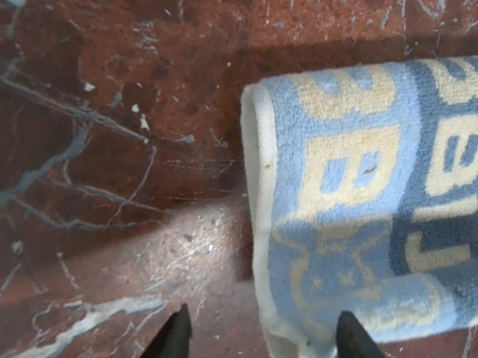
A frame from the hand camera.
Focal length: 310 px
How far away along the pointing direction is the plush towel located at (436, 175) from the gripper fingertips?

roughly 5.8 cm

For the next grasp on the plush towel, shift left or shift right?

right

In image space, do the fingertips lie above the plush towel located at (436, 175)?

no

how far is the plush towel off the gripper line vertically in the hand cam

1.7 cm up

